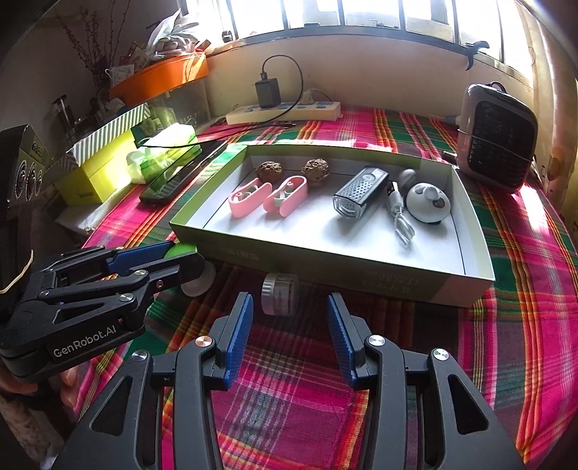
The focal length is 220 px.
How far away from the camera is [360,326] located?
0.286ft

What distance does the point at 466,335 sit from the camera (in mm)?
105

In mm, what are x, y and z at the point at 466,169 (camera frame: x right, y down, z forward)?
(232, -96, 208)

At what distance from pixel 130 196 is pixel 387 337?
0.40 m

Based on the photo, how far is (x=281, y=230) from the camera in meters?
0.19

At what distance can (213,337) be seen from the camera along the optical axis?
0.08 metres

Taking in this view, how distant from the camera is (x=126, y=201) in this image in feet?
0.96

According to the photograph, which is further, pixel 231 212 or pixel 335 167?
pixel 335 167

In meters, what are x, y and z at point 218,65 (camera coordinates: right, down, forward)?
(-0.189, -0.485, 0.445)

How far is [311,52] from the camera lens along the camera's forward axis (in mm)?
381

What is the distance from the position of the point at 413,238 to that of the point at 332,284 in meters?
0.08

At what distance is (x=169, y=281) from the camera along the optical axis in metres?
0.12

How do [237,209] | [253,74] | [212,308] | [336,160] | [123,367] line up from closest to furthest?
[123,367] → [212,308] → [237,209] → [336,160] → [253,74]

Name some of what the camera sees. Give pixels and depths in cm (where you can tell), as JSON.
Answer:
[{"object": "orange tray", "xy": [159, 74], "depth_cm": 32.0}, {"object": "dark grille", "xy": [499, 143]}, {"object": "striped lid", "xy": [108, 135]}]

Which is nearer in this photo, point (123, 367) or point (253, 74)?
point (123, 367)

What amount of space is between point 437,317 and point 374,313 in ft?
0.15

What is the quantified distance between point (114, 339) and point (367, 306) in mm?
143

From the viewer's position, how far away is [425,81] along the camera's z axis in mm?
334
